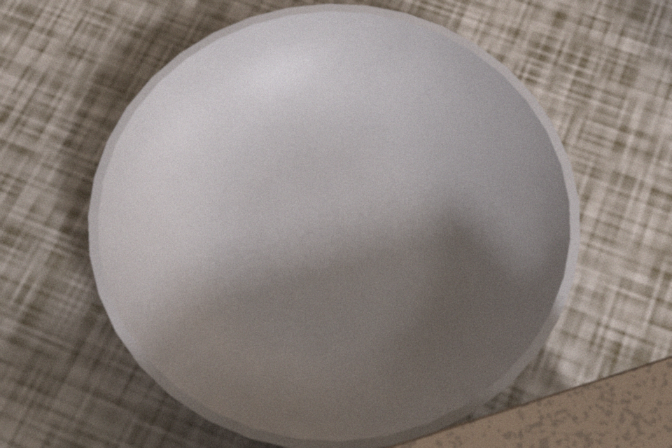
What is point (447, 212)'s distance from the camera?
0.392 meters

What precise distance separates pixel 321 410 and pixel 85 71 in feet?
0.499

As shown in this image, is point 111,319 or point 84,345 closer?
point 111,319

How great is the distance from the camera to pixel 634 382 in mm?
280

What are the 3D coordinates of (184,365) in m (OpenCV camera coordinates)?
(-0.045, 0.042, 0.354)

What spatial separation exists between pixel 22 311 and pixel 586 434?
19.3 centimetres

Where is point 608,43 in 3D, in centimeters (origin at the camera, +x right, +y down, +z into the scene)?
(9.7, -6.4, 42.3)

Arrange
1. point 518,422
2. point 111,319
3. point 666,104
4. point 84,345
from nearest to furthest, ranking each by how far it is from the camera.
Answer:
point 518,422
point 111,319
point 84,345
point 666,104

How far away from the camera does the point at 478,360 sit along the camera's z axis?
1.172 ft

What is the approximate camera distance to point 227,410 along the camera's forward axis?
0.343 metres

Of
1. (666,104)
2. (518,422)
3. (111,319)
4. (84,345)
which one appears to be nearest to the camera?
(518,422)

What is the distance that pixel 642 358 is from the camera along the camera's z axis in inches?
14.76

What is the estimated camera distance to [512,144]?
1.264 ft

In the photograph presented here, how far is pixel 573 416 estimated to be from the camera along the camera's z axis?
0.276m

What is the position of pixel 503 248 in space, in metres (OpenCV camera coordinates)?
(0.053, 0.008, 0.379)

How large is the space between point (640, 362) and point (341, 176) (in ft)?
0.372

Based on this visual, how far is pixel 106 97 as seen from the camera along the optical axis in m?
0.415

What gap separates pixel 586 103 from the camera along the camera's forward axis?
1.355 feet

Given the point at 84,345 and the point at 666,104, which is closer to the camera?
the point at 84,345

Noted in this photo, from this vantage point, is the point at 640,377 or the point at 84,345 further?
the point at 84,345

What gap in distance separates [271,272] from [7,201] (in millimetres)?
93

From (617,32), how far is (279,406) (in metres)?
0.184
